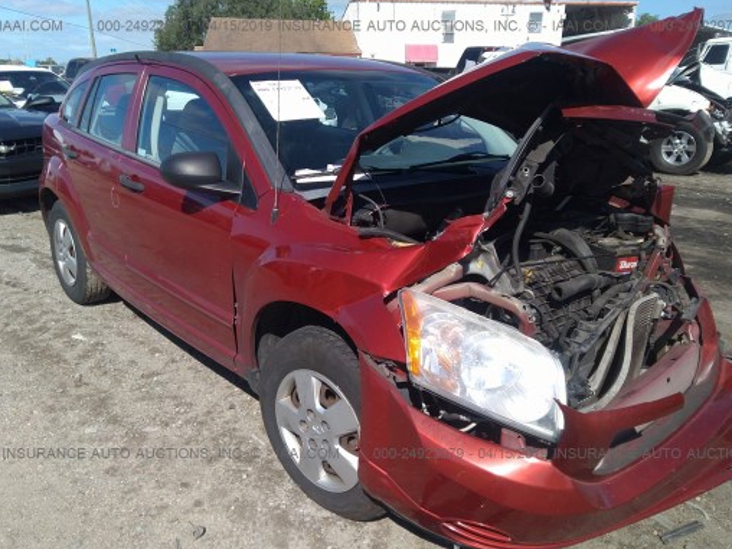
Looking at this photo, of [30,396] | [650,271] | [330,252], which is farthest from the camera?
[30,396]

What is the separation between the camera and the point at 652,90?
226cm

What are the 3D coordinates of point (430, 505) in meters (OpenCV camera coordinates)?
(0.20, 0.73, 2.01)

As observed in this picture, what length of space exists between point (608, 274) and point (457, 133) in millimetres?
1121

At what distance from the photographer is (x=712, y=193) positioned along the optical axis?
964 centimetres

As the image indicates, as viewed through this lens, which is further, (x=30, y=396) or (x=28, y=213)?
(x=28, y=213)

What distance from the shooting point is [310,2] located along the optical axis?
40896mm

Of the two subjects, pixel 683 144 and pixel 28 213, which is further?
pixel 683 144

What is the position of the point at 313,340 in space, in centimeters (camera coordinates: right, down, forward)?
(-20, 25, 241)

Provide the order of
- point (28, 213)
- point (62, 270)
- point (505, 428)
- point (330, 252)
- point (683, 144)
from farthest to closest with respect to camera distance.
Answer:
point (683, 144), point (28, 213), point (62, 270), point (330, 252), point (505, 428)

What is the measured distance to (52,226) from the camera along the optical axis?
488 centimetres

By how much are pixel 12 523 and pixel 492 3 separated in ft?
97.5

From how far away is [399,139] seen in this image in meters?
3.05

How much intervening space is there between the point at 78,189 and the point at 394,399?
3115 millimetres

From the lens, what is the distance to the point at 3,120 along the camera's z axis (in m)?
7.48

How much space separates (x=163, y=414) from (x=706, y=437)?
2535 mm

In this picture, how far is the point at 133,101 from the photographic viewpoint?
3658 millimetres

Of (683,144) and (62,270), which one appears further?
(683,144)

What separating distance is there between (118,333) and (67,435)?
1.26 meters

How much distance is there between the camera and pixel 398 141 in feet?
10.3

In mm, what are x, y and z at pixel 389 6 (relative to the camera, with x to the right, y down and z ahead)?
(1024, -11548, 27618)

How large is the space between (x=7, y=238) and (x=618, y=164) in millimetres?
6149

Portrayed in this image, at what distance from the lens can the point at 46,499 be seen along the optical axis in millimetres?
2736
